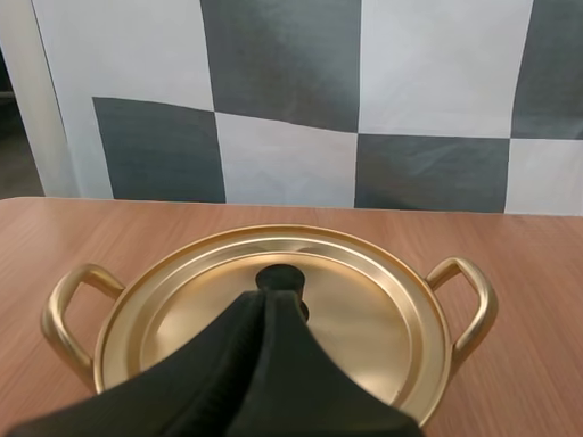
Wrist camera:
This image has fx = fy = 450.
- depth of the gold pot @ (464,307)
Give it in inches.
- Roughly 13.3 in from the viewpoint.
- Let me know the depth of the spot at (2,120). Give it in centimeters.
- It's 276.3 cm away.
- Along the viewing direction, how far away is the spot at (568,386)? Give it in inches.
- It's roughly 10.8 in from the lens.
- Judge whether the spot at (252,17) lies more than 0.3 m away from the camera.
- Yes.
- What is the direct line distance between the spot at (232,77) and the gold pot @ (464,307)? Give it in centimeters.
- Roughly 30.5 cm.
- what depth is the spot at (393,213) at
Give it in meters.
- 0.460 m.
